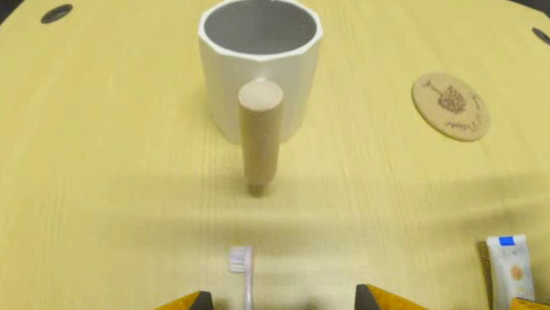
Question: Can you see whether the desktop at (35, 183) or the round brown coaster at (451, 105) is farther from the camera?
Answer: round brown coaster

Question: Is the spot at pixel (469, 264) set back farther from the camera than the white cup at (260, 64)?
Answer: Yes

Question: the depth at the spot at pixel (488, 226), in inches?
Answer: 8.6

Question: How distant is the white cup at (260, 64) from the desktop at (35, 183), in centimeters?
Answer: 21.8

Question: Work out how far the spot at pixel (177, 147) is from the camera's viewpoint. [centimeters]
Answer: 24.1

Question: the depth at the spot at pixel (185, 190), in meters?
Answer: 0.220

